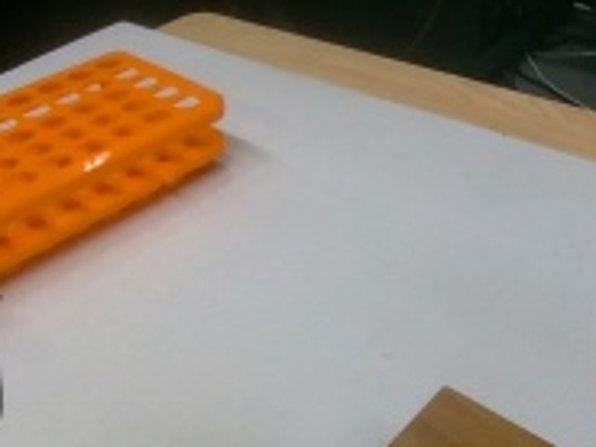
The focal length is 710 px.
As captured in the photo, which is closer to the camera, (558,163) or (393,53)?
(558,163)

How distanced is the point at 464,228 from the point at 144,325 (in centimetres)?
18.0

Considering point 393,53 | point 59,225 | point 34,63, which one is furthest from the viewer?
point 393,53

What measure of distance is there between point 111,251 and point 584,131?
332 millimetres

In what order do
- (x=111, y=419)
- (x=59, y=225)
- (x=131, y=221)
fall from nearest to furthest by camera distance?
(x=111, y=419) < (x=59, y=225) < (x=131, y=221)

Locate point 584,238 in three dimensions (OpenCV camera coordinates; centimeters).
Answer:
(15.0, 0.8, 37.6)

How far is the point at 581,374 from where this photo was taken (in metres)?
0.303

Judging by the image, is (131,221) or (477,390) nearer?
(477,390)

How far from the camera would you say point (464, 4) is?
1631mm

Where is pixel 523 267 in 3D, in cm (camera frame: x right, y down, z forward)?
(11.3, 2.2, 36.1)

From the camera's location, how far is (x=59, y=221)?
15.08 inches

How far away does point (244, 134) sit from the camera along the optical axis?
490 millimetres

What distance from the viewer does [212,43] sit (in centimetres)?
67.3

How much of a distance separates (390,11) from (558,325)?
4.767ft

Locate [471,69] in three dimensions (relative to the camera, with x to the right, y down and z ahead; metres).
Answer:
(0.417, -0.371, 1.739)

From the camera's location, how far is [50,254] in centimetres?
39.4

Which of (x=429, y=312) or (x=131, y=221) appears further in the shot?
(x=131, y=221)

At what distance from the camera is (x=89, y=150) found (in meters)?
0.396

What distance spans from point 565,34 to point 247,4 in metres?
0.973

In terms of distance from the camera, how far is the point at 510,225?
38.9 centimetres

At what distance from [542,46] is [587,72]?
0.642 ft

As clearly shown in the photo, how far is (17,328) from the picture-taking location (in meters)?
0.346

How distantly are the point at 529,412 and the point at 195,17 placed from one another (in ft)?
1.862
